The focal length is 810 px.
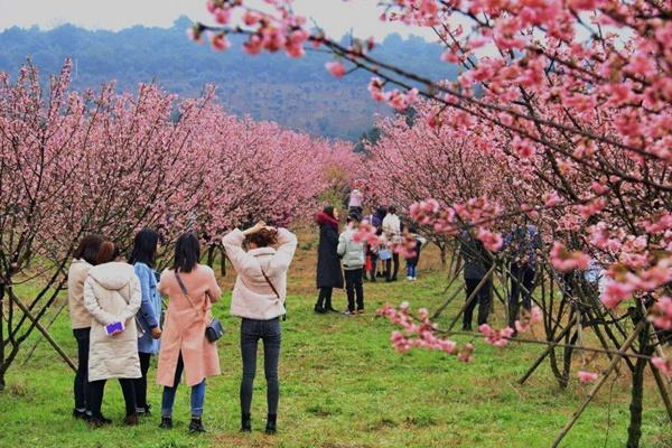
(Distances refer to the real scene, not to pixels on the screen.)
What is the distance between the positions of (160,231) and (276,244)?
15.4 feet

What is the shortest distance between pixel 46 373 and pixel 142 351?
273 cm

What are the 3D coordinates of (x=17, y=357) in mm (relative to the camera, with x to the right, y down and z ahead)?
(-4071, 1710, 10336)

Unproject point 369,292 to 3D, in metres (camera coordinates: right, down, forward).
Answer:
(0.74, 1.53, 18.02)

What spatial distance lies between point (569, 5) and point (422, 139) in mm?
14583

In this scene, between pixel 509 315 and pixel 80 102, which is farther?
pixel 509 315

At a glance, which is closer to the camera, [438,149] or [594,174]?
[594,174]

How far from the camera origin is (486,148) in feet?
17.3

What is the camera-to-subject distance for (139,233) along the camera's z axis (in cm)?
703

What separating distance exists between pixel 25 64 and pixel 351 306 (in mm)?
8179

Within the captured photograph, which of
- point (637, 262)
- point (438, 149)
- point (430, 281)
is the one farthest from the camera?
point (430, 281)

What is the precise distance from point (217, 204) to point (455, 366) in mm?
5592

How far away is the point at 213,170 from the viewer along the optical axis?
43.2 ft

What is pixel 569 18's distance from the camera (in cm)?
251

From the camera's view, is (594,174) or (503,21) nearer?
(503,21)

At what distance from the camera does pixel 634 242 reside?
12.8 ft

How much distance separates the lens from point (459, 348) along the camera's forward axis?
10.5 ft

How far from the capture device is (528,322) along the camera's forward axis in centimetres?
357

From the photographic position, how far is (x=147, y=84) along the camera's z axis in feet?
31.2

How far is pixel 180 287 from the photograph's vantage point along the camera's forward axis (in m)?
6.56

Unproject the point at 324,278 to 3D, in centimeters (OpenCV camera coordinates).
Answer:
(-21, 98, 1457)

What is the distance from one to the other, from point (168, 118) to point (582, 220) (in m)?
6.22

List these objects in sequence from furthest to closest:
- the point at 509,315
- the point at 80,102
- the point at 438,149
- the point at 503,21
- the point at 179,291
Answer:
the point at 438,149
the point at 509,315
the point at 80,102
the point at 179,291
the point at 503,21
